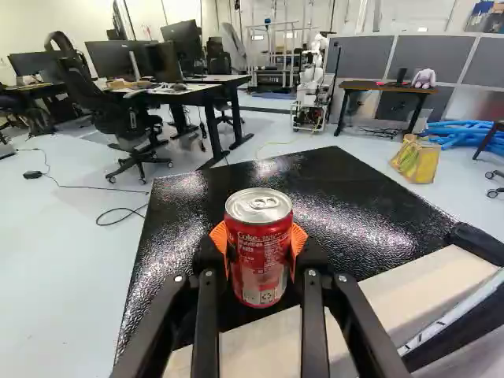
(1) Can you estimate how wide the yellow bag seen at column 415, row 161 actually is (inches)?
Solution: 15.3
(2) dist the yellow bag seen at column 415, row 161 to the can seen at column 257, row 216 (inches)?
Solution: 86.7
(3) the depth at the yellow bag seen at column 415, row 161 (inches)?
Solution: 68.8
